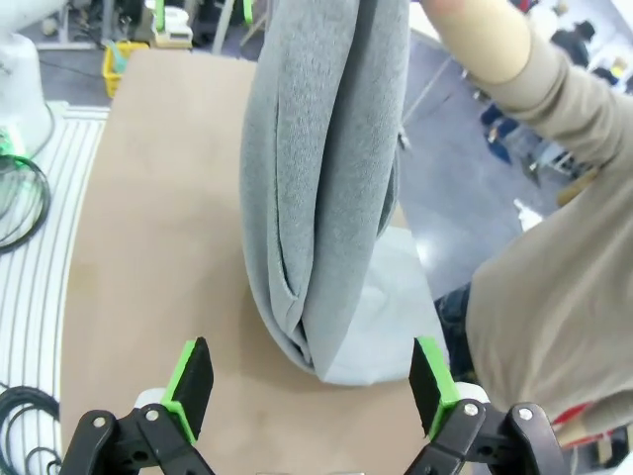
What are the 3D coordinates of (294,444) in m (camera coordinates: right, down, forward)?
(-0.029, 0.253, 0.421)

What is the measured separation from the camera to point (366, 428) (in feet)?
1.533

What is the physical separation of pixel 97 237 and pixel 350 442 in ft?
1.516

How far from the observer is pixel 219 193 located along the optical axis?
0.573 meters

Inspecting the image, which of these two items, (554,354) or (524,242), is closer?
(554,354)

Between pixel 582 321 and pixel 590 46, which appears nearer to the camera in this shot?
pixel 582 321

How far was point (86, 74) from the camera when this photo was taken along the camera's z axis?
1.643 meters

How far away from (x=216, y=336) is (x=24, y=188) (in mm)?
533

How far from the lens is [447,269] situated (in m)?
1.946

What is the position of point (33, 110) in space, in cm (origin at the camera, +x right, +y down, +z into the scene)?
(-59.0, -29.1, 53.8)

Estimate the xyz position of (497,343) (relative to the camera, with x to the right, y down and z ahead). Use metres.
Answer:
(0.315, 0.164, 0.560)

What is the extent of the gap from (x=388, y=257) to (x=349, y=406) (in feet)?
0.910

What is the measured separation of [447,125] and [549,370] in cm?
279.3

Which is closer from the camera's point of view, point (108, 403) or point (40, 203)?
point (108, 403)

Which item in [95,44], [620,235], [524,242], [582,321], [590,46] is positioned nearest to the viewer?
[620,235]

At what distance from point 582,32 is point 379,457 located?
3.621 metres

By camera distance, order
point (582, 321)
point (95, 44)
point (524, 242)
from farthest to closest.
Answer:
point (95, 44), point (524, 242), point (582, 321)

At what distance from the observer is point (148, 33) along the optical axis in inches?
68.65

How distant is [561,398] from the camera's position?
0.450 m

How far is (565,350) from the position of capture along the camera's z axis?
17.12 inches

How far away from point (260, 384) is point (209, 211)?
275 mm

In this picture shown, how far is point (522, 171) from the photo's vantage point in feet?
9.958

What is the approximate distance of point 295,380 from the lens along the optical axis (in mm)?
469
